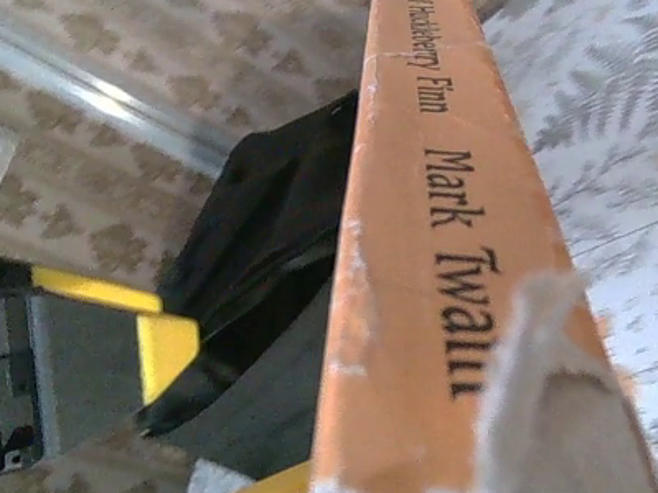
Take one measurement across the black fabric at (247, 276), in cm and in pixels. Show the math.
Physical span: about 30.5 cm
Edge pixels: (160, 435), (348, 94)
Span in pixels = sqrt((348 - 160)^2 + (435 - 94)^2) = 389 px
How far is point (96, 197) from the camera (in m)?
0.801
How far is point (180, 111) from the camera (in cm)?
86.6
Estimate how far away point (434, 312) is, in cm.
6.3
